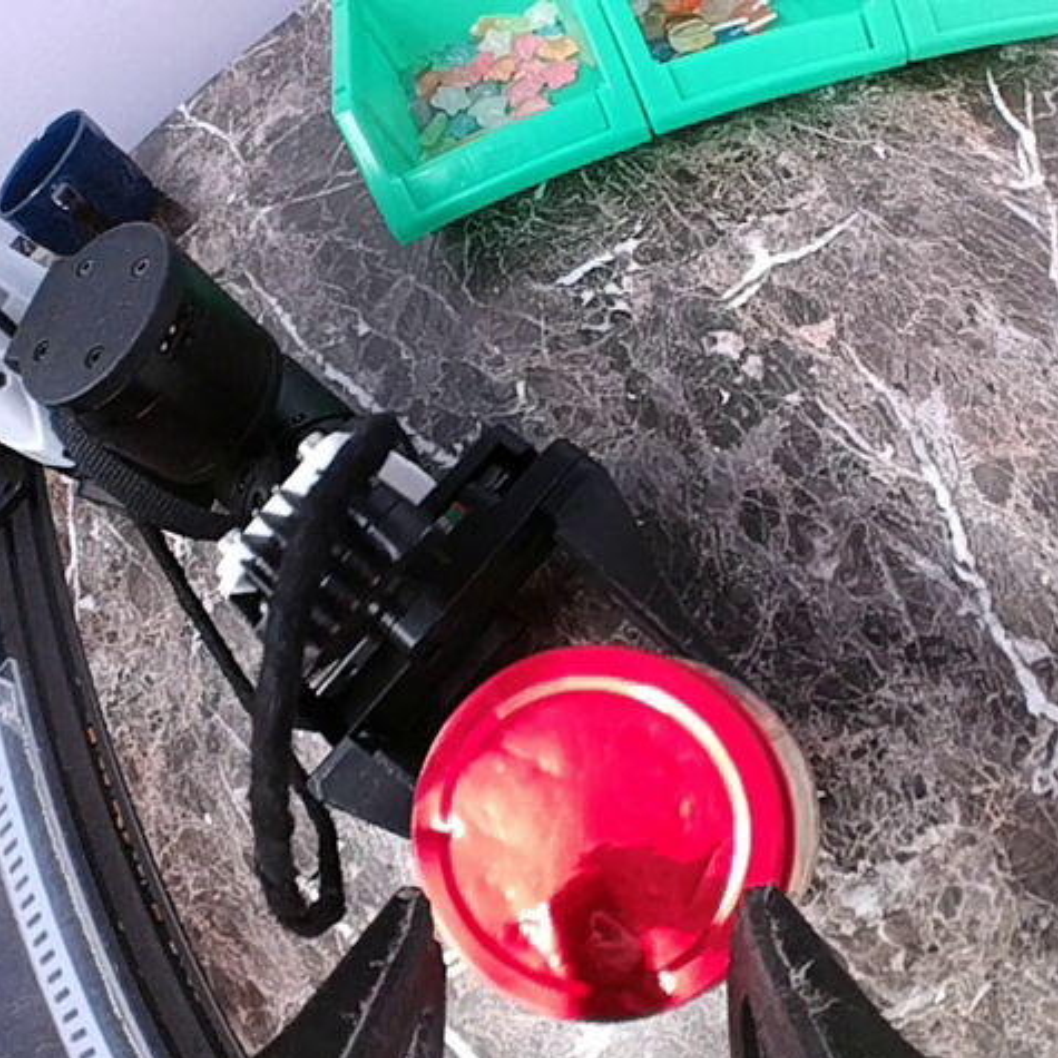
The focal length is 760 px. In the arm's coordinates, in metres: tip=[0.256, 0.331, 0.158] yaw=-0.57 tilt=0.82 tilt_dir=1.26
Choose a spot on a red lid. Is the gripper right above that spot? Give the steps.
Red lid: pixel (600, 796)
Spot straight below the gripper: (616, 905)
Gap right in the image ≈ -0.002 m
Gap up in the image ≈ 0.018 m
Image right, in the arm's axes = (cos(yaw), sin(yaw)) = (cos(-0.57), sin(-0.57)) = (0.842, -0.540)
Image up, in the arm's axes = (-sin(yaw), cos(yaw)) = (0.540, 0.842)
Move = gap right × image right + gap up × image up = -0.002 × (0.842, -0.540) + 0.018 × (0.540, 0.842) = (0.008, 0.016) m
Target = tip + move = (0.256, 0.331) + (0.008, 0.016) = (0.264, 0.347) m
Distance to move = √(0.008² + 0.016²) = 0.018 m
Lined up (within 0.02 m)? 0.018 < 0.02, so yes
